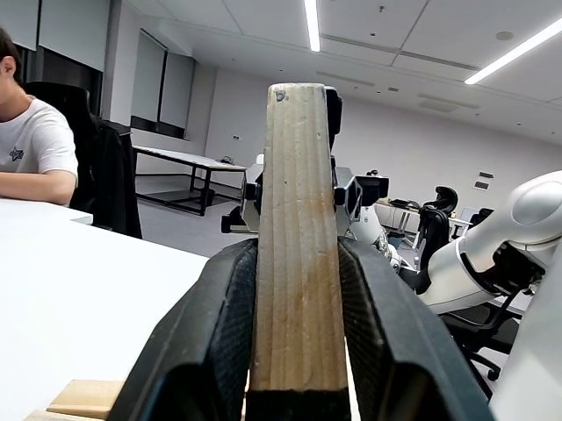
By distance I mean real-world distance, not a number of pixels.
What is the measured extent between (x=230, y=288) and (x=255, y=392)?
3.0cm

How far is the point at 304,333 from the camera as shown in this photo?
0.251ft

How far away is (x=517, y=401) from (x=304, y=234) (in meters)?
0.310

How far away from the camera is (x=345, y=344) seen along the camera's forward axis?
7.6 cm

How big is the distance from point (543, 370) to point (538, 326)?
0.038 meters

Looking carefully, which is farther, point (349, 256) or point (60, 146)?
point (60, 146)

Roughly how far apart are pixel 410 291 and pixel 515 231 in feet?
0.961

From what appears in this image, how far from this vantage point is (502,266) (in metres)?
0.294

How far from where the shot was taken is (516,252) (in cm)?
28.1

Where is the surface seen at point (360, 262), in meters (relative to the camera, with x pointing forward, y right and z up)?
(0.073, 0.020, -0.010)

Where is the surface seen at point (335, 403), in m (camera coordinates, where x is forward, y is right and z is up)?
(0.069, 0.012, -0.046)

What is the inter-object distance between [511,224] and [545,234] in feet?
0.098

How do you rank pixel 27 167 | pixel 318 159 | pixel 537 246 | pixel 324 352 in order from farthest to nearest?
pixel 27 167, pixel 537 246, pixel 318 159, pixel 324 352

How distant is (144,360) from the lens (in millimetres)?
53

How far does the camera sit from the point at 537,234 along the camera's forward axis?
0.258 meters

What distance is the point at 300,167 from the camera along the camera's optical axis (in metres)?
0.106

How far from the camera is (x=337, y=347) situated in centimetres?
7.5

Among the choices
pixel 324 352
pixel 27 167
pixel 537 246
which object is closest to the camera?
pixel 324 352

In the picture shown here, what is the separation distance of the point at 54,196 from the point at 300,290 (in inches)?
38.77

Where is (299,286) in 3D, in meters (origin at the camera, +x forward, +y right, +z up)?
(0.083, 0.004, -0.018)

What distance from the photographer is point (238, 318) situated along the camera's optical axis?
2.60 inches

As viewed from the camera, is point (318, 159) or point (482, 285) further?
point (482, 285)
